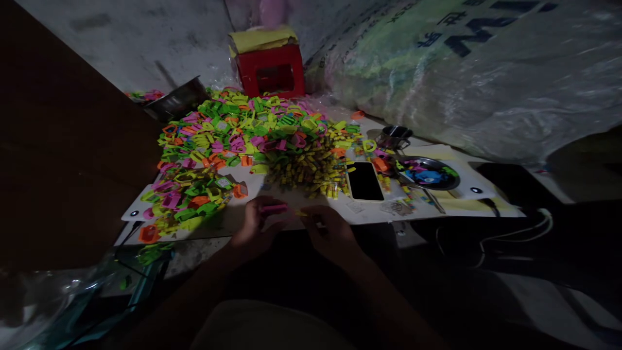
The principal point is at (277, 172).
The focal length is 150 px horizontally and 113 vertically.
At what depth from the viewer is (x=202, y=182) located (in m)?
0.436

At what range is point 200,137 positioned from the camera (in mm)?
600

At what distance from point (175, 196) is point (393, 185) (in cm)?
57.5

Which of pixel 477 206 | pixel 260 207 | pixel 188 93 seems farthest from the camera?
pixel 188 93

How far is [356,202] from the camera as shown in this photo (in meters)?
0.396

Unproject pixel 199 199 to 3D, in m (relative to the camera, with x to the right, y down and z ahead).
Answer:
(-0.214, 0.099, 0.414)

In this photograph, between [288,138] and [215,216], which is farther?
[288,138]

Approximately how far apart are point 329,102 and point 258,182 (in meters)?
0.556

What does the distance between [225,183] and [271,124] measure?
0.336 meters

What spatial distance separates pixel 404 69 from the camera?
437 millimetres

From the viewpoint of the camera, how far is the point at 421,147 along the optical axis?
493 millimetres

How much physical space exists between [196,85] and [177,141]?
34.7 centimetres

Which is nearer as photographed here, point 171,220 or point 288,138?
point 171,220

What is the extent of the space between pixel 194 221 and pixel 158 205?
10.1 cm

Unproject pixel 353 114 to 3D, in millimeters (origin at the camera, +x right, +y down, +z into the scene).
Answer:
(327, -337, 656)

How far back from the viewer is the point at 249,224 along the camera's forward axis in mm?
229

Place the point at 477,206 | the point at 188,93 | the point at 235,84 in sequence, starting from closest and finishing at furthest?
1. the point at 477,206
2. the point at 188,93
3. the point at 235,84

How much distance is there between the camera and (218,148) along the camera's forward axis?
609mm

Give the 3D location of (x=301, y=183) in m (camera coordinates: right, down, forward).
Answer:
(0.068, 0.044, 0.439)

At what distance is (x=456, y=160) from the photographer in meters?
0.420

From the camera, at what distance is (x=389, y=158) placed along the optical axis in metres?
0.474

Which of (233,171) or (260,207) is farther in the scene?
(233,171)

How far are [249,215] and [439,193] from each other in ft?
1.711
